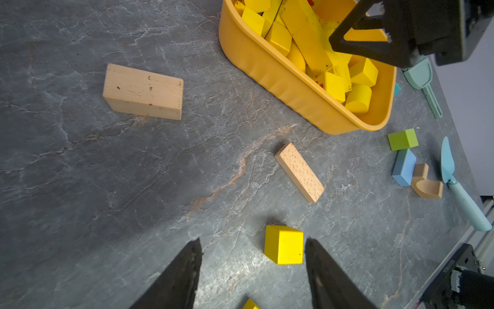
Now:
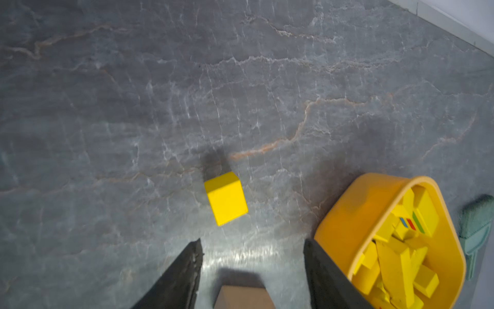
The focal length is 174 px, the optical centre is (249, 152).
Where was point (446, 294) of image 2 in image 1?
[387, 72]
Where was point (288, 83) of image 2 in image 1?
out of view
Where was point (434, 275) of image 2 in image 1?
[367, 59]
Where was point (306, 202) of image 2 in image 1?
[200, 10]
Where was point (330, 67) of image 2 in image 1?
out of view
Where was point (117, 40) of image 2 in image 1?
out of view
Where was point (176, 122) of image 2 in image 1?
out of view
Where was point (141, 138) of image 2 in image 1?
out of view
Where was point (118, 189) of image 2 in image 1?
out of view
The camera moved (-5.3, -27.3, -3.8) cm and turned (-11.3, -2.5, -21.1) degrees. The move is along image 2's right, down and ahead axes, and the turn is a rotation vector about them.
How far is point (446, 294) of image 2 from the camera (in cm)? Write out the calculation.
Match in image 1: (387, 72)
Lens distortion: small, but non-square pixels can throw off triangulation
Depth ≈ 26.1 cm
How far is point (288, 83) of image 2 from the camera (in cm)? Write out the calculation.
Match in image 1: out of view, so can't triangulate
Depth ≈ 18.8 cm
